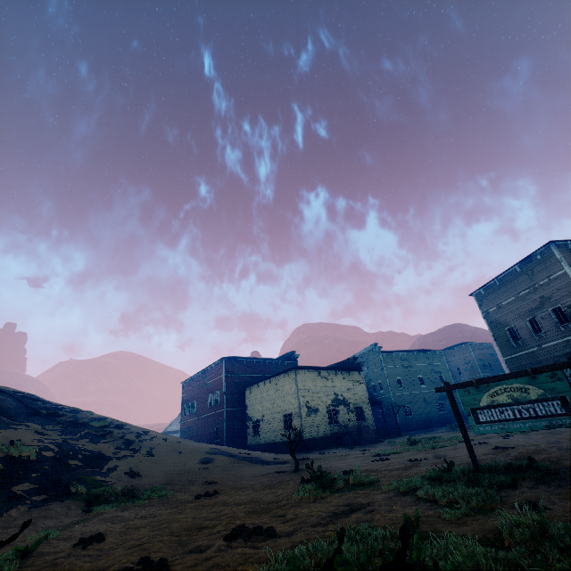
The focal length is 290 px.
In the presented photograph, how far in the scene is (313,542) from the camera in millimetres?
3865

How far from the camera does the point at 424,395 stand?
142ft

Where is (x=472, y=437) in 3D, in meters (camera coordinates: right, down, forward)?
(11.58, 9.42, 17.69)

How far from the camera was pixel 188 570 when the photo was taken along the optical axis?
382cm

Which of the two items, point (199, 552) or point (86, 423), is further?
point (86, 423)

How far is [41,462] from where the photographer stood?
11.3m

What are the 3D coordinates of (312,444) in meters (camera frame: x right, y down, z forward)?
(2.44, 14.29, 25.61)

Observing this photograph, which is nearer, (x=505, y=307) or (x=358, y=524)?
(x=358, y=524)

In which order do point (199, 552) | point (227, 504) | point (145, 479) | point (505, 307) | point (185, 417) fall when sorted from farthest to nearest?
point (185, 417) > point (505, 307) > point (145, 479) > point (227, 504) > point (199, 552)

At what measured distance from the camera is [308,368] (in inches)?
1128

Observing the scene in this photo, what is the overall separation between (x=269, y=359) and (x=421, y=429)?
78.2 ft

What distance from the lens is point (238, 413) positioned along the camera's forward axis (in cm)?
3453

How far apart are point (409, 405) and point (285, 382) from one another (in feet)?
77.7

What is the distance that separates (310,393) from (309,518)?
2317cm

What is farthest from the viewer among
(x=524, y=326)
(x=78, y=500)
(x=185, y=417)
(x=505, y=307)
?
(x=185, y=417)

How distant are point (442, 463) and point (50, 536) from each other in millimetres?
11218

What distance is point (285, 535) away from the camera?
4.76 meters

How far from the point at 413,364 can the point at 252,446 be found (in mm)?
28168

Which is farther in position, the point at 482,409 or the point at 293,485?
the point at 293,485

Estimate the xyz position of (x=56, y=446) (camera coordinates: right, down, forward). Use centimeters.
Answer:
(-1041, 733, 1299)

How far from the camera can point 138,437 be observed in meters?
18.3

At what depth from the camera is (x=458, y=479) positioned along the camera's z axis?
6.85 meters

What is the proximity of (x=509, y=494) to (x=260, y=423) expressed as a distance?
28732mm
